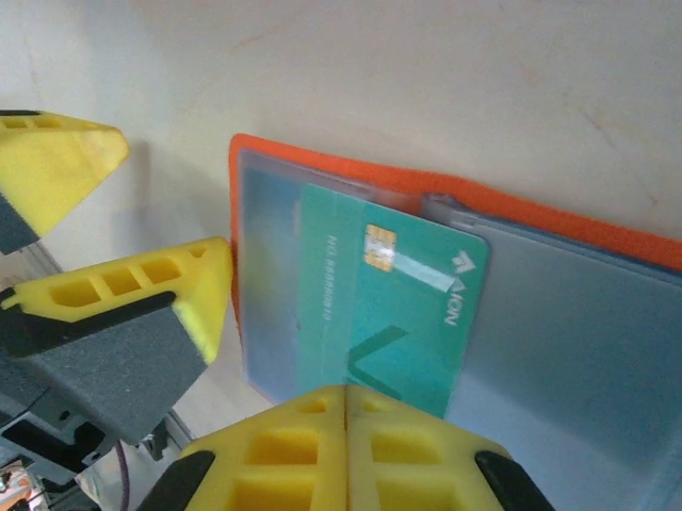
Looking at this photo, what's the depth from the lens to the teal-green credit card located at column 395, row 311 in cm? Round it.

12 centimetres

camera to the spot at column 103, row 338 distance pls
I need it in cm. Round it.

10 centimetres

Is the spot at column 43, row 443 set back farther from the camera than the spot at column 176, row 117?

no

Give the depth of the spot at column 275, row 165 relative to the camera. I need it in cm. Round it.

14 centimetres

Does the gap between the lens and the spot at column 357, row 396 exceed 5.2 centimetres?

yes

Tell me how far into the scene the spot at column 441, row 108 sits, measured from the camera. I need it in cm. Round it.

10 centimetres

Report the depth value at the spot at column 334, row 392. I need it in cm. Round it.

9 centimetres

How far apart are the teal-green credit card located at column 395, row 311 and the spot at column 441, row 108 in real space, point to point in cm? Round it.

5 centimetres

